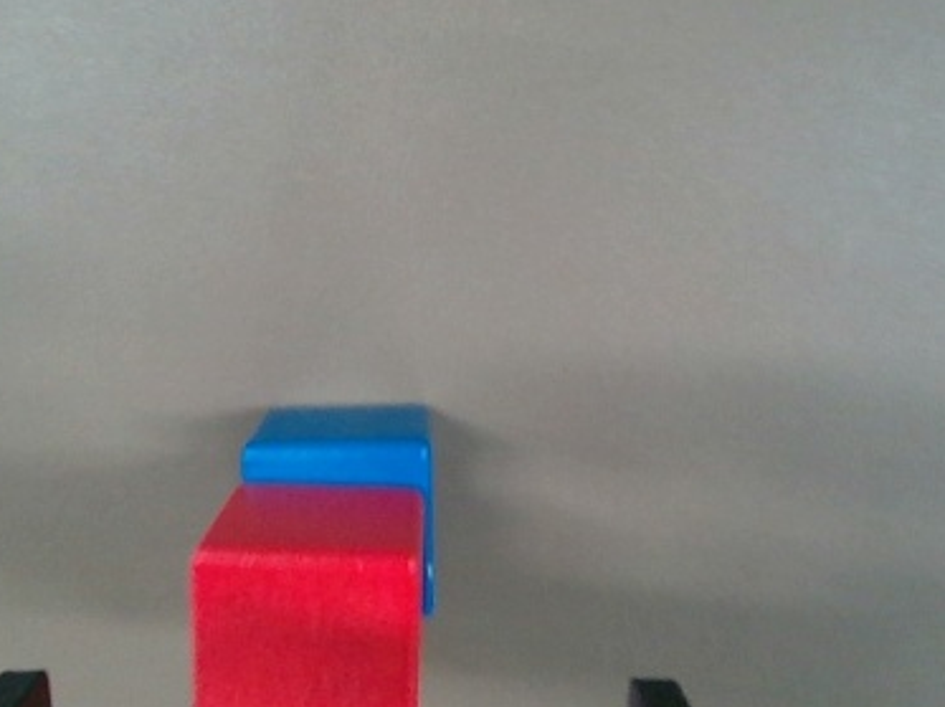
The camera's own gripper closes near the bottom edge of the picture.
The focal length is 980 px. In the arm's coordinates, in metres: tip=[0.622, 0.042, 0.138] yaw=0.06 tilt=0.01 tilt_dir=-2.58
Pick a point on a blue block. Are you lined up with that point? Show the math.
Blue block: pixel (302, 444)
Where the gripper would land: (363, 608)
Gap right in the picture ≈ -0.019 m
Gap up in the picture ≈ 0.022 m
Picture right, in the arm's axes = (cos(yaw), sin(yaw)) = (cos(0.06), sin(0.06)) = (0.998, 0.060)
Picture up, in the arm's axes = (-sin(yaw), cos(yaw)) = (-0.060, 0.998)
Move = gap right · picture right + gap up · picture up = -0.019 · (0.998, 0.060) + 0.022 · (-0.060, 0.998) = (-0.020, 0.021) m
Target = tip + move = (0.622, 0.042) + (-0.020, 0.021) = (0.602, 0.063) m
Distance to move = √((-0.020)² + 0.021²) = 0.029 m
Lined up (within 0.02 m)? 0.029 ≥ 0.02, so no
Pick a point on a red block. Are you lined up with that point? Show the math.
Red block: pixel (310, 576)
Where the gripper would land: (363, 608)
Gap right in the picture ≈ -0.011 m
Gap up in the picture ≈ 0.007 m
Picture right, in the arm's axes = (cos(yaw), sin(yaw)) = (cos(0.06), sin(0.06)) = (0.998, 0.060)
Picture up, in the arm's axes = (-sin(yaw), cos(yaw)) = (-0.060, 0.998)
Move = gap right · picture right + gap up · picture up = -0.011 · (0.998, 0.060) + 0.007 · (-0.060, 0.998) = (-0.011, 0.006) m
Target = tip + move = (0.622, 0.042) + (-0.011, 0.006) = (0.611, 0.048) m
Distance to move = √((-0.011)² + 0.006²) = 0.013 m
Lined up (within 0.02 m)? 0.013 < 0.02, so yes
